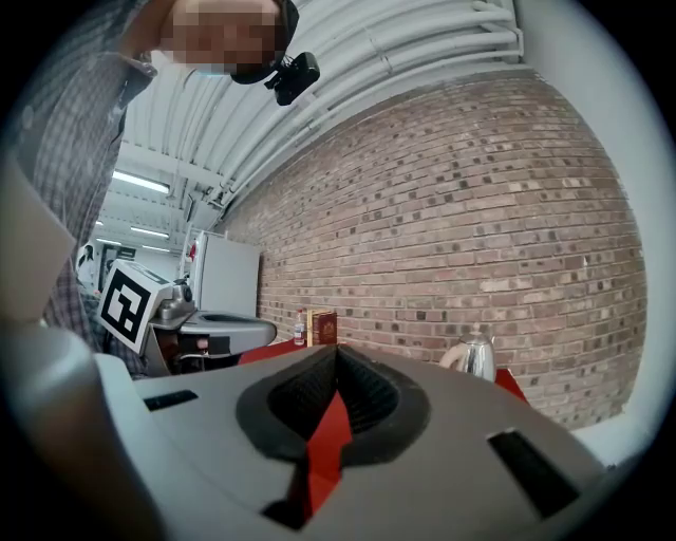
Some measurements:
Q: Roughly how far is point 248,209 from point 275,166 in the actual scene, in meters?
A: approx. 0.689 m
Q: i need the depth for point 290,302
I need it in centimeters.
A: approx. 115.8 cm
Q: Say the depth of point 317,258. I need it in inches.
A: approx. 41.3 in
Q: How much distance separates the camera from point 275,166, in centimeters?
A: approx. 165.1 cm
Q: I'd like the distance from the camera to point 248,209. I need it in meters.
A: approx. 1.943 m
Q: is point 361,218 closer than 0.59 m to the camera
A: no
